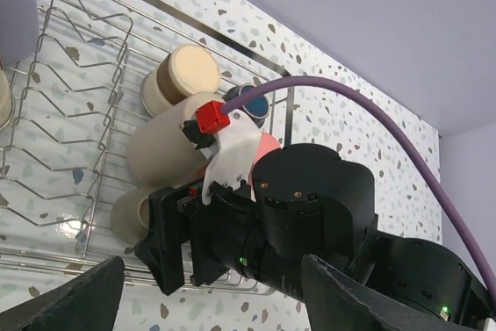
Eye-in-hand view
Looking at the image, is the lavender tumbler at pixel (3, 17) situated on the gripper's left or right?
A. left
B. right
A
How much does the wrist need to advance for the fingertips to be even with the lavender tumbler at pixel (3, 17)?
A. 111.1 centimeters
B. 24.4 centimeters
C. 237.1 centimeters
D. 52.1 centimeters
B
